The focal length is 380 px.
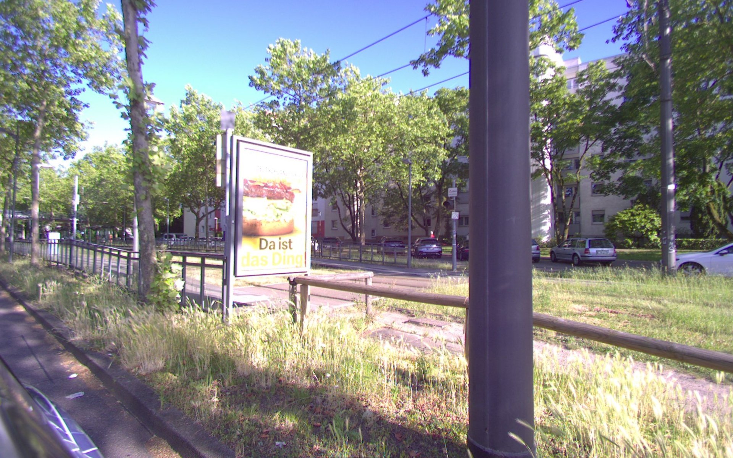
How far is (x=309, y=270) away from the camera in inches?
247

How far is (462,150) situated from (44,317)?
32.8 metres

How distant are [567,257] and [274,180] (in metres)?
19.7

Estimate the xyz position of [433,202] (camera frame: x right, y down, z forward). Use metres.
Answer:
(8.73, -2.92, 46.04)

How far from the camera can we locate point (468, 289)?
8.74 metres

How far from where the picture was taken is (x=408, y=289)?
32.4ft

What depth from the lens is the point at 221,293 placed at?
9.02m

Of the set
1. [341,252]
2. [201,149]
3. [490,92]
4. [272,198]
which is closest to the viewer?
[490,92]

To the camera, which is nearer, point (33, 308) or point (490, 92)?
point (490, 92)

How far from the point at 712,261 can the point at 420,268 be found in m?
9.82

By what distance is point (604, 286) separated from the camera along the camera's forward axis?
978 centimetres

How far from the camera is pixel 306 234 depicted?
20.4 feet

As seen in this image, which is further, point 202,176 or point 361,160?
point 202,176

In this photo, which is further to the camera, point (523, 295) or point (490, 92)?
point (523, 295)

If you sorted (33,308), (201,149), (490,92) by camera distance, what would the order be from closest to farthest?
(490,92), (33,308), (201,149)

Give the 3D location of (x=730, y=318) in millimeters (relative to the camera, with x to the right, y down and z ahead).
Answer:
(5662, 1347, 5831)

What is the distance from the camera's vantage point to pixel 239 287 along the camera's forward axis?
34.4 feet

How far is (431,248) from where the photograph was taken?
2584 cm

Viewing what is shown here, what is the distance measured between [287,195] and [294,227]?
19.6 inches

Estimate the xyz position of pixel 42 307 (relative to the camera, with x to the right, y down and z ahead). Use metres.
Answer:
(-5.91, 1.44, 7.08)

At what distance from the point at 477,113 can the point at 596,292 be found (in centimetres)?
899

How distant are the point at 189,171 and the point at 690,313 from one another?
40.3m

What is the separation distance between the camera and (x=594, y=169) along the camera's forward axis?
32.1m
